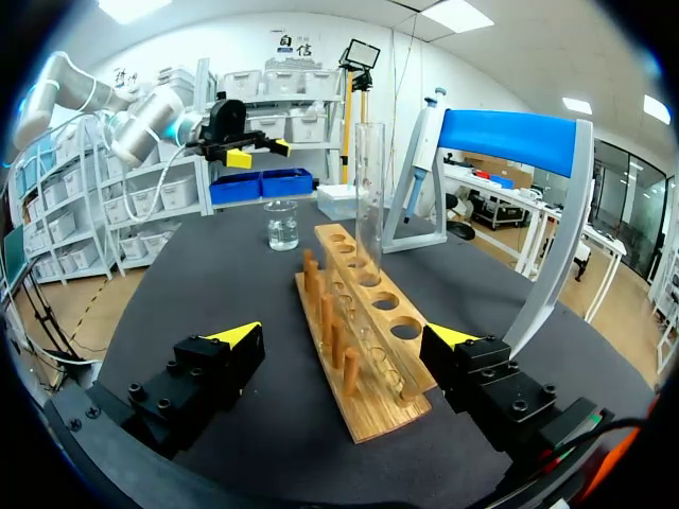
> distance from camera to the spot at pixel <508, 161>?
A. 3.1m
B. 0.6m
C. 1.4m
A
> Next: depth of the spot at pixel <325, 194> minus depth of the spot at pixel <205, 349>.
A. 0.1m
B. 0.2m
C. 0.5m
C
> What's the spatial distance between the spot at pixel <508, 161> and the spot at pixel <205, 349>?
A. 2.3m
B. 4.6m
B
> Tell me whether the spot at pixel <480, 174> is closer to the camera than the spot at pixel <410, 76>.
A. No
B. Yes
B
